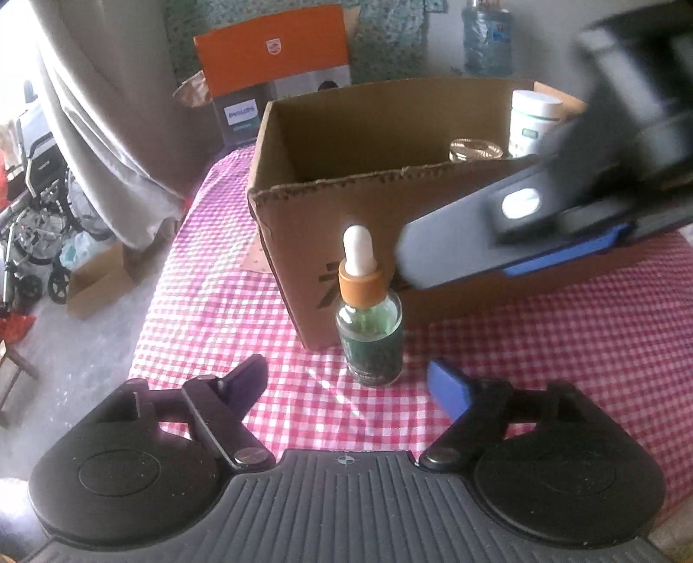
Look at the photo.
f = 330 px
The depth of the cardboard box near (398, 127) relative to the green dropper bottle near (369, 313), from the camera's perspective: farther.
For the green dropper bottle near (369, 313) versus the cardboard box near (398, 127) in the camera frame, the vertical direction is down.
